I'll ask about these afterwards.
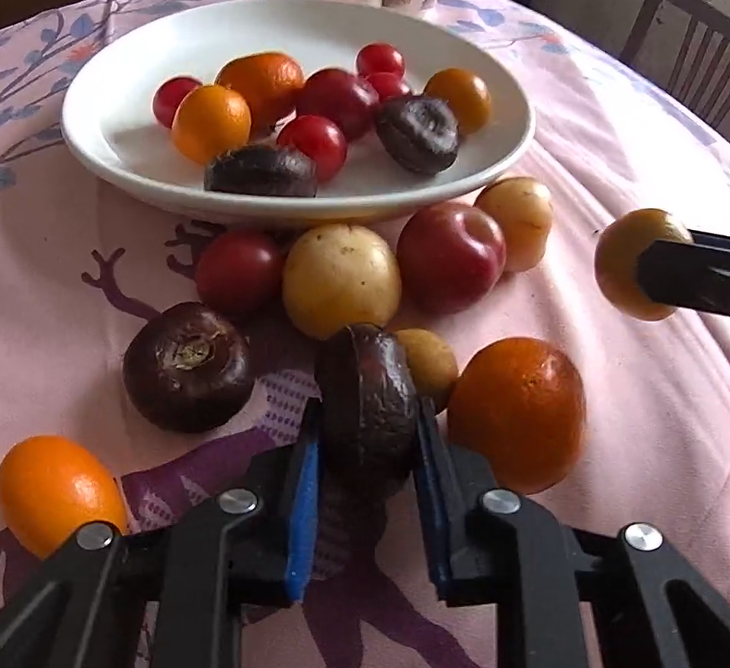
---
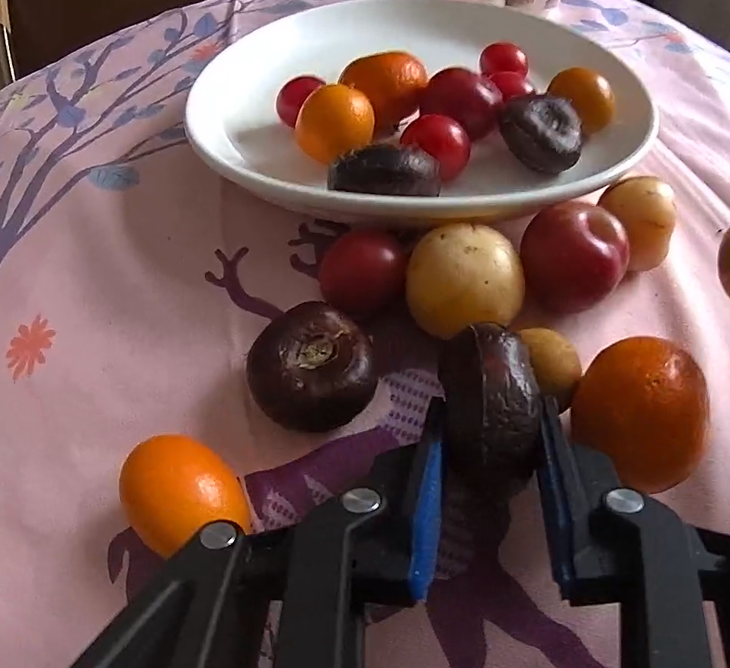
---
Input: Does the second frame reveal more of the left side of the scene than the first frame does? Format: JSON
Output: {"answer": "yes"}
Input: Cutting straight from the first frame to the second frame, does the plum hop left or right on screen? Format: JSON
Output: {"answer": "right"}
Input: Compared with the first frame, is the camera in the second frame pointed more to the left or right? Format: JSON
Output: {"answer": "left"}
